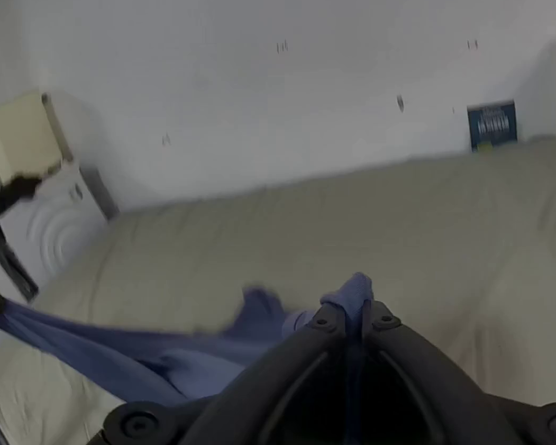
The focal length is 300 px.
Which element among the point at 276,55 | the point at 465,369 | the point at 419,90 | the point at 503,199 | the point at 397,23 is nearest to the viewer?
the point at 465,369

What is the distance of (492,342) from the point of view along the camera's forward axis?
32.8cm

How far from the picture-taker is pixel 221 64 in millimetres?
992

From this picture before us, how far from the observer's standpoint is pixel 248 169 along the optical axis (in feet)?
3.974

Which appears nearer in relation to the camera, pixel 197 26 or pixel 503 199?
pixel 503 199

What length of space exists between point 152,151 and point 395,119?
3.552ft

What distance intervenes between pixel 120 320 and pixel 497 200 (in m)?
0.972

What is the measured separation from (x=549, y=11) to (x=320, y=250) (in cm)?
103.3

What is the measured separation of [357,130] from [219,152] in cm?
57.2

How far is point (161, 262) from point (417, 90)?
0.982m

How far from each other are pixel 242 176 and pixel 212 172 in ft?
0.469

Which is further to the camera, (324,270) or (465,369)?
(324,270)

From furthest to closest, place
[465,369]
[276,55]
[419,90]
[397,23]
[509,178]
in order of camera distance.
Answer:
[276,55]
[419,90]
[397,23]
[509,178]
[465,369]

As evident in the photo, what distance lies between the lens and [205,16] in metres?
0.905

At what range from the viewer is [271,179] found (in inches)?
47.35

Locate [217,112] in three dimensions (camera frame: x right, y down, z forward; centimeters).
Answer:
(-25.0, -41.2, 111.3)

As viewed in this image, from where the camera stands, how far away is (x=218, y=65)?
100.0cm

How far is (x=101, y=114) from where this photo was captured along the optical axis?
1328 mm

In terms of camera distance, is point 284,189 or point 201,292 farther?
point 284,189

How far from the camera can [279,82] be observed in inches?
38.02

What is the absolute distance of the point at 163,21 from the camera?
959 millimetres

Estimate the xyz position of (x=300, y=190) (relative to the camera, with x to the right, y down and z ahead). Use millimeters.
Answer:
(73, -107, 1000)

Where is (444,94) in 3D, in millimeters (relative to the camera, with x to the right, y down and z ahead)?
(528, -410, 801)
